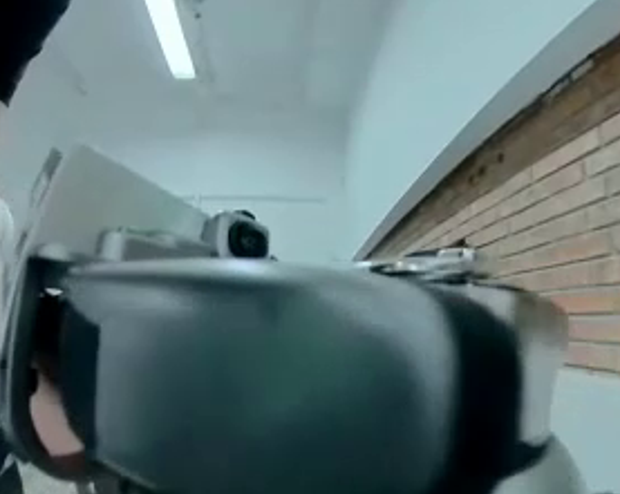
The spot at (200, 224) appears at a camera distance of 6 inches.
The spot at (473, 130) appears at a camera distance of 36 inches.
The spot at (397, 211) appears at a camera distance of 67 inches.
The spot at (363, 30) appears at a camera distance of 107 inches.
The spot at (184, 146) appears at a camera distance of 144 inches.
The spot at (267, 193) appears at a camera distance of 143 inches.
